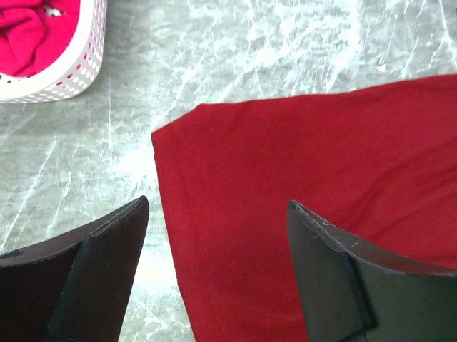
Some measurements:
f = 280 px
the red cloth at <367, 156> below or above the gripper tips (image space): Above.
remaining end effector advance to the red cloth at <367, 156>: 13.3 cm.
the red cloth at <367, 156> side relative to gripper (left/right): Right.
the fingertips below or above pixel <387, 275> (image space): Above.
